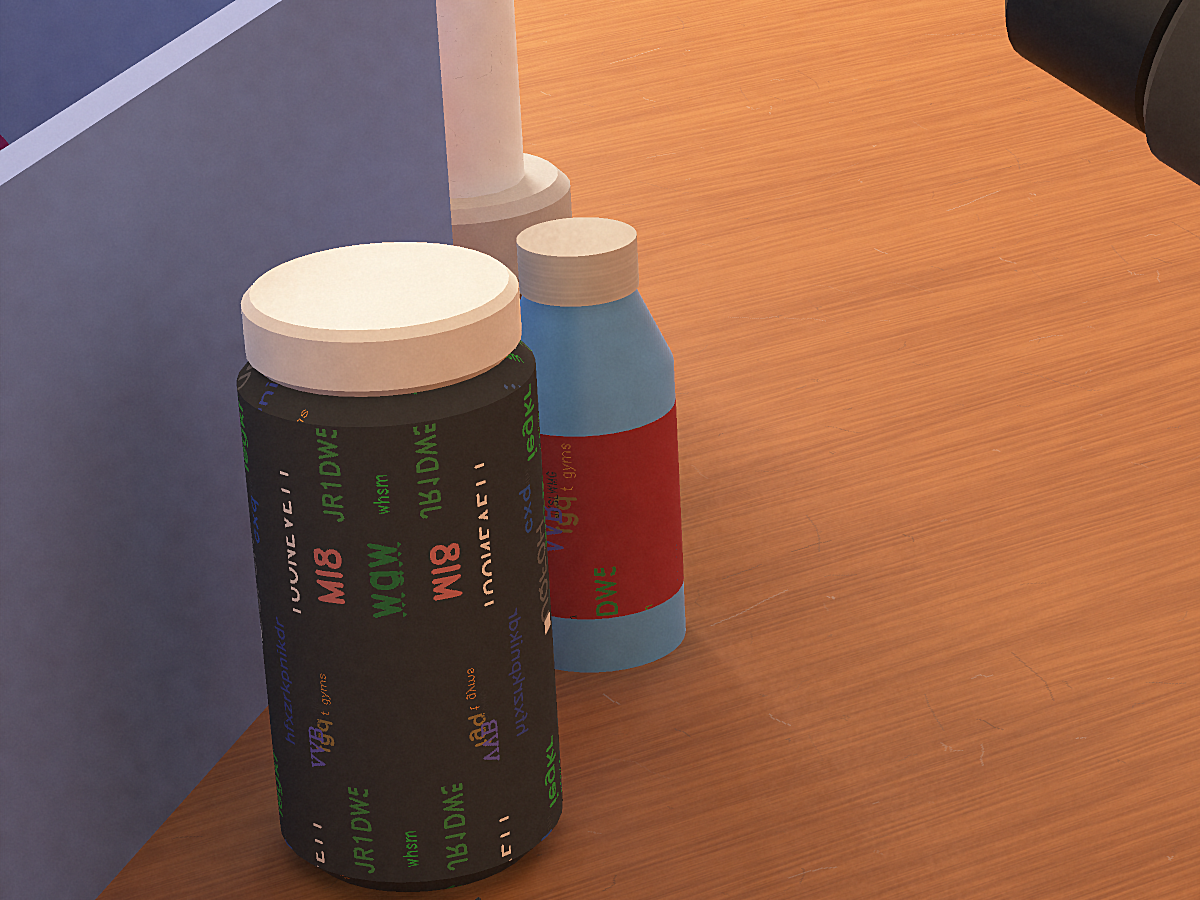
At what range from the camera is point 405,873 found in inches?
28.85

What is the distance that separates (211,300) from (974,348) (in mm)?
332

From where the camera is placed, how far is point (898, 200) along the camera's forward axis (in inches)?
46.38

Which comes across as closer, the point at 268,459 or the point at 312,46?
the point at 268,459

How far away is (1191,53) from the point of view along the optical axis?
741mm

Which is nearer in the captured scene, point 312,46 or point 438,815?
point 438,815

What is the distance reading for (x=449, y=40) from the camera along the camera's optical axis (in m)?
1.072

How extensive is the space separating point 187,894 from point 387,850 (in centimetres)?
5.0

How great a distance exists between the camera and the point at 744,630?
85.8 centimetres

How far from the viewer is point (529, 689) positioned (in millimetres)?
732

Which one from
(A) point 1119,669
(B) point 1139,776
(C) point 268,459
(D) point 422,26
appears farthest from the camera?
(D) point 422,26

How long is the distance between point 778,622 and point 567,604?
6.2 cm

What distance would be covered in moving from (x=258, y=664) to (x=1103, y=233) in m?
0.423

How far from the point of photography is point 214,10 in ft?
3.005

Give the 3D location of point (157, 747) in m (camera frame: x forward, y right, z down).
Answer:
(0.771, -0.103, 0.070)

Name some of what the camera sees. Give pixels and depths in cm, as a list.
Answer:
- bottle [603, 446]: 81.6 cm

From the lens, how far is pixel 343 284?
0.716 m

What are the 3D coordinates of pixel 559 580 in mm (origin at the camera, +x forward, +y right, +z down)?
(831, -10, 33)
